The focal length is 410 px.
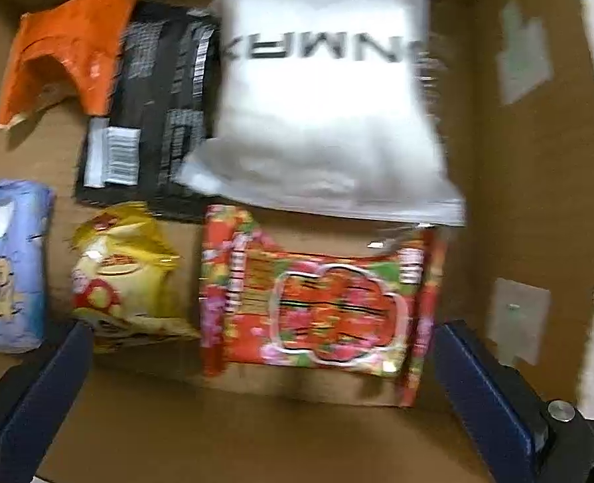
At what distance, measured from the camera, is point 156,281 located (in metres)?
0.186

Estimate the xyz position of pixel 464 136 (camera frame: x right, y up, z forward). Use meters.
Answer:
(0.090, 0.053, 0.199)

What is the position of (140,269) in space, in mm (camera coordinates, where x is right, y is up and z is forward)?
(-73, -14, 182)

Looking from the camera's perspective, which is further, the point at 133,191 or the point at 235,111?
the point at 133,191

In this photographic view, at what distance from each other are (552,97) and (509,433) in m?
0.114

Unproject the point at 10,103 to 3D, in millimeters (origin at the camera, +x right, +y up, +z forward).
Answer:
(-169, 78, 188)

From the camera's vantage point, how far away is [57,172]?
0.211m

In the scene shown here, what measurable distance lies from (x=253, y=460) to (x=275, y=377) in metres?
0.063

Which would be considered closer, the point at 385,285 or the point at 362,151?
the point at 362,151

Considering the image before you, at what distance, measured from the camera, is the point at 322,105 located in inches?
5.74

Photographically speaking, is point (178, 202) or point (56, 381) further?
point (178, 202)

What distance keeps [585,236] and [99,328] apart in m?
0.206

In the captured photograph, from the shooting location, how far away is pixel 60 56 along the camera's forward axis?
0.547 ft

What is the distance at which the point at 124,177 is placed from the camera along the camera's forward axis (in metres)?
0.198

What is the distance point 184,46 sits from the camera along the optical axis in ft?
0.619

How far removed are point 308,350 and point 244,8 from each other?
0.493 ft

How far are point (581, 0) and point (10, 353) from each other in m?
0.309

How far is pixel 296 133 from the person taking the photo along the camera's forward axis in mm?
150

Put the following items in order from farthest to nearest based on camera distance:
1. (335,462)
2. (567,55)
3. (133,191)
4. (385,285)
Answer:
(133,191), (385,285), (335,462), (567,55)

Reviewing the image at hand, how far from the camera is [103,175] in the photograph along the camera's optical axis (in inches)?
7.80

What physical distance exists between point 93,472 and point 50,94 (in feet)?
0.679

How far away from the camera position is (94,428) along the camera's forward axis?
0.144 meters

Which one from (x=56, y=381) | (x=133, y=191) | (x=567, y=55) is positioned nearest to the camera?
(x=56, y=381)
